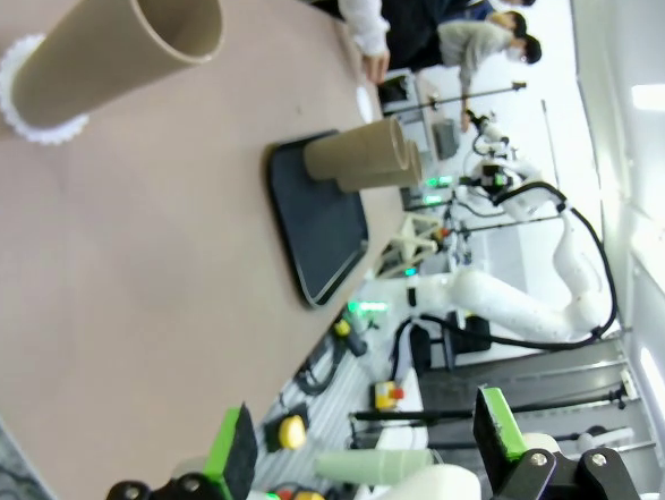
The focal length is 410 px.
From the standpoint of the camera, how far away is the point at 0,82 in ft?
0.715

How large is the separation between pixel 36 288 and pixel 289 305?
37.3 centimetres

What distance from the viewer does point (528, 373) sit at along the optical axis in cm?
384.3

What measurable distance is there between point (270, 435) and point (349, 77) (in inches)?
32.73

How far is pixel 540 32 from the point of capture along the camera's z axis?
124.54 inches

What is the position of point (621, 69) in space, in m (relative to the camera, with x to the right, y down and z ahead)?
(2.792, -1.753, 3.023)

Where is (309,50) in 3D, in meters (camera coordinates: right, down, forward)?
(-0.044, -0.395, 0.754)

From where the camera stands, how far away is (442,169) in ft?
9.199

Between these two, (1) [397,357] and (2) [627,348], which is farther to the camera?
(2) [627,348]

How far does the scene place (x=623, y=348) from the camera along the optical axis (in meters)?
3.867

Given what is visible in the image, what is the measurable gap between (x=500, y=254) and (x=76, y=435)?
8.714ft

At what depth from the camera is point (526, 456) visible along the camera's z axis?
0.088 m

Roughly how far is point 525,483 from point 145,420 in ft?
1.112

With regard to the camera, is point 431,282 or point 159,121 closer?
point 159,121

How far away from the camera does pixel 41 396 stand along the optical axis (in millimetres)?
235

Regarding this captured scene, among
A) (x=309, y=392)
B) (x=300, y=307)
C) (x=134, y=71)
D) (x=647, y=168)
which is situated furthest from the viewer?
(x=647, y=168)

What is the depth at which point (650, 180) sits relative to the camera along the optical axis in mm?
3068

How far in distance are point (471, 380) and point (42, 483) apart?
4.166m

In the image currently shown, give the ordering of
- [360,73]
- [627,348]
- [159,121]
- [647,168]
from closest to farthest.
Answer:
[159,121], [360,73], [647,168], [627,348]

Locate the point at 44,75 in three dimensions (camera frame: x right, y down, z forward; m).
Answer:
(-0.192, -0.118, 0.210)

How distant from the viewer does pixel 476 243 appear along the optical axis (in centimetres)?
272.7

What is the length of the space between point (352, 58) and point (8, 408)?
1048 millimetres

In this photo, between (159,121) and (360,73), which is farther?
(360,73)
